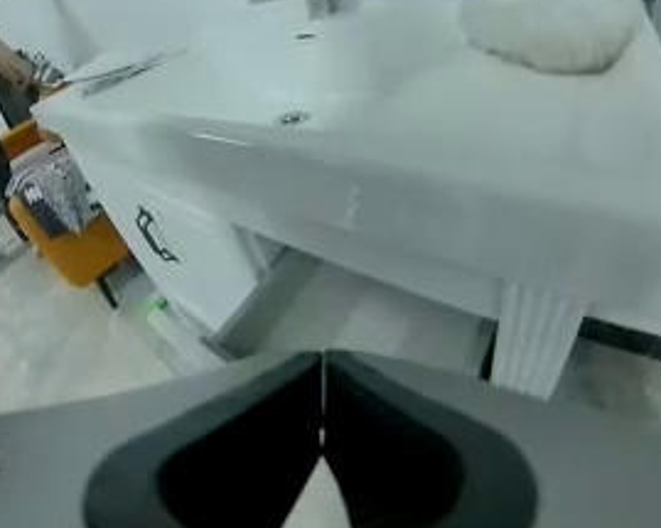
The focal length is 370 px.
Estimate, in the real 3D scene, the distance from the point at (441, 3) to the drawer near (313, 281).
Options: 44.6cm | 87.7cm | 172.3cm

44.6cm

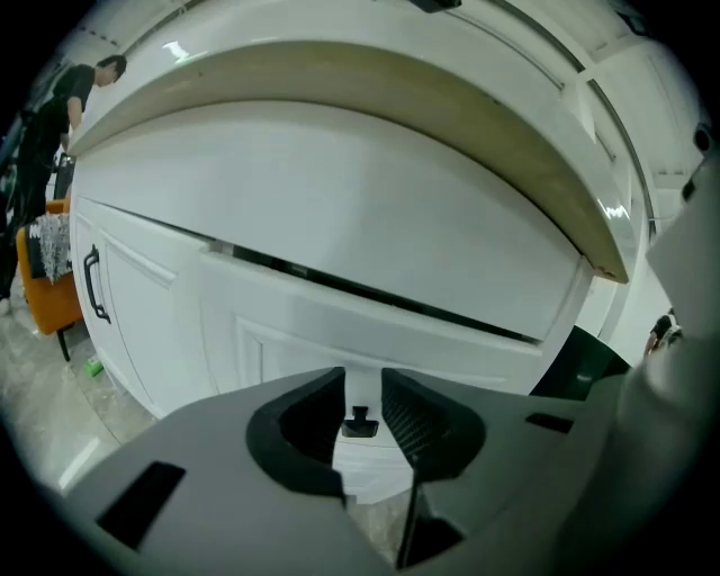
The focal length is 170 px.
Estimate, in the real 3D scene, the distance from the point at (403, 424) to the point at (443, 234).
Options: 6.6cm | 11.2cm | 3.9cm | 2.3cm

11.2cm

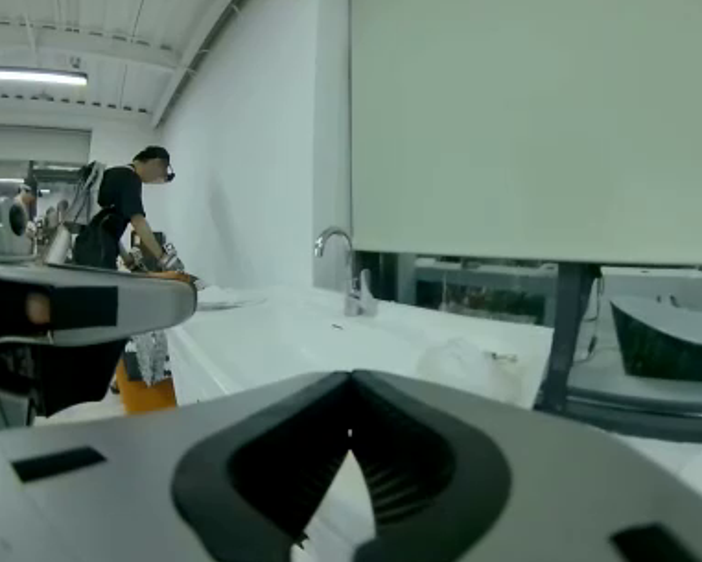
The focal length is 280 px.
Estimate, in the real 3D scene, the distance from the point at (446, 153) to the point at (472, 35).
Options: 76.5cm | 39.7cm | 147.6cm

39.7cm

